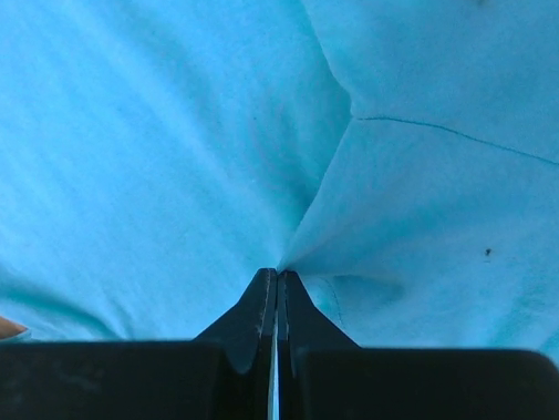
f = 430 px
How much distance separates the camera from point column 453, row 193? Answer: 14.1 cm
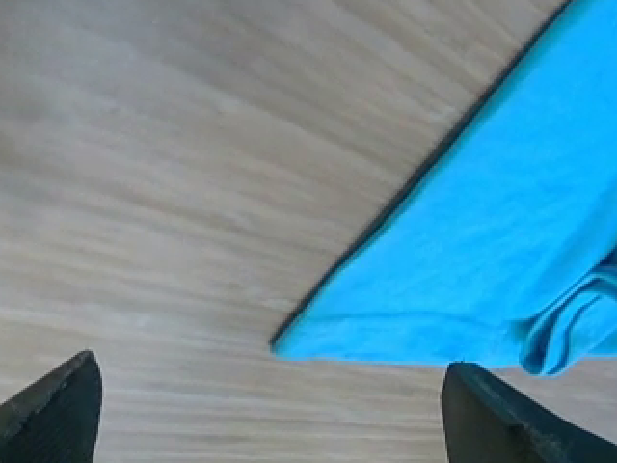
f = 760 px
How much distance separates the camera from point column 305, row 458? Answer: 32.9 cm
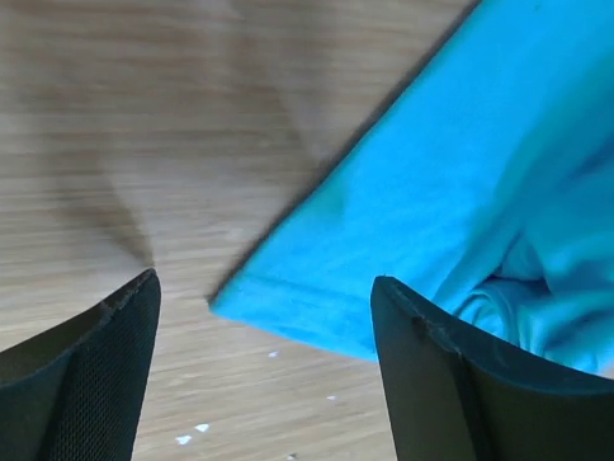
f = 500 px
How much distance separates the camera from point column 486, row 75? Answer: 15.2 cm
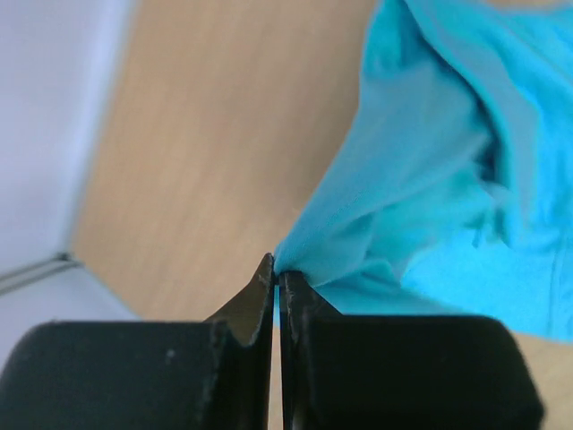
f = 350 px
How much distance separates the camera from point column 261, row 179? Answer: 43.1 cm
